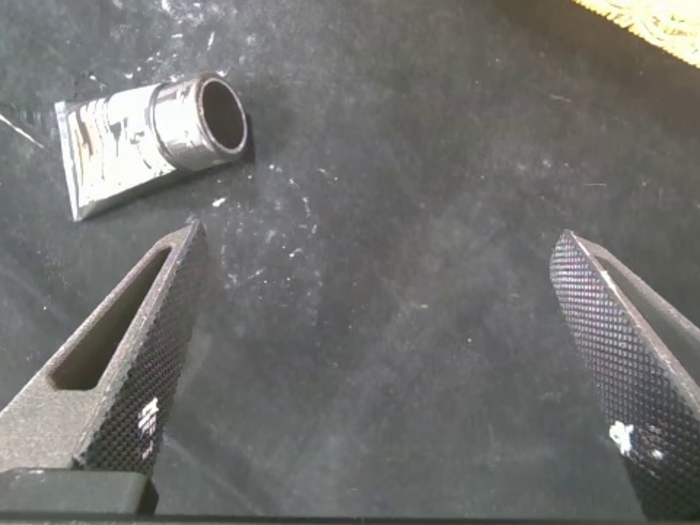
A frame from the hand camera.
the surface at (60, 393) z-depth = 0.077 meters
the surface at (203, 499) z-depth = 0.292 meters
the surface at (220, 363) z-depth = 0.289 meters
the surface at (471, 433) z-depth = 0.260 meters
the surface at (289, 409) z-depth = 0.281 meters
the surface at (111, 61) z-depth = 0.297 meters
